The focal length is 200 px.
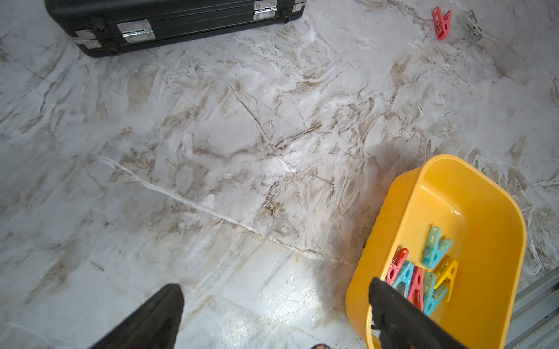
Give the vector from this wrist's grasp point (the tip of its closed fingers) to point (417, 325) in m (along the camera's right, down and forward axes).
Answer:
(0.046, -0.006, -0.031)

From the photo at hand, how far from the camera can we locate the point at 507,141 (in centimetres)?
34.9

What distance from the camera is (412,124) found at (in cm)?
31.7

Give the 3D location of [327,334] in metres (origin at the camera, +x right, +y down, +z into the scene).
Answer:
(0.063, 0.181, 0.246)

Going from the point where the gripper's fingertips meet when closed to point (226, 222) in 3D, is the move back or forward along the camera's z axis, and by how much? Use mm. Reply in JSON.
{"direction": "forward", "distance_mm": 148}

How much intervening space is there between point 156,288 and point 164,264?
24mm

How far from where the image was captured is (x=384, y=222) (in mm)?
255

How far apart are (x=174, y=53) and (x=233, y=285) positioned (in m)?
0.291

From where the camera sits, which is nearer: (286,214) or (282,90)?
(286,214)

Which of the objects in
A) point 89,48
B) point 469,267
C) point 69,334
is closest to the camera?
point 69,334

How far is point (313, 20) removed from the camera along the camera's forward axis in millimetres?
310

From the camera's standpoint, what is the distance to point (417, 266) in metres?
0.271

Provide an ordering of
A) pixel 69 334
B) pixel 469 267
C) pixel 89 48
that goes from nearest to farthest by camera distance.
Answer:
pixel 69 334
pixel 89 48
pixel 469 267

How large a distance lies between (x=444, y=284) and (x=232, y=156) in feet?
1.126

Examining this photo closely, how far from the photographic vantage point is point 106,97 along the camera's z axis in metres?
0.239

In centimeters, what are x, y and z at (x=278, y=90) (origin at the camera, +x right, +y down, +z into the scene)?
(0.2, -12.1, 28.2)

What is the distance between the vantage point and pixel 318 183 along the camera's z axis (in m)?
0.273

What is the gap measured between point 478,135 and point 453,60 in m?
0.135

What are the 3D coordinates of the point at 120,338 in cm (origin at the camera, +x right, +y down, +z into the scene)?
(-5.1, 4.8, 6.3)

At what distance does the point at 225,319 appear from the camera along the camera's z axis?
228 millimetres

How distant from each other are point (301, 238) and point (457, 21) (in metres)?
0.481

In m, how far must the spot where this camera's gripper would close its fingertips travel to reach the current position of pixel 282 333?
0.188

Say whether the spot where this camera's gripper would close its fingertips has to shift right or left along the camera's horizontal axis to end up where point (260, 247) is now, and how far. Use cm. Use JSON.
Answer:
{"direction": "left", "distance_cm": 2.1}

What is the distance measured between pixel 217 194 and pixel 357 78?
0.270 meters

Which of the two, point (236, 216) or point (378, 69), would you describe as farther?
point (378, 69)

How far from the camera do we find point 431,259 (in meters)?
0.275
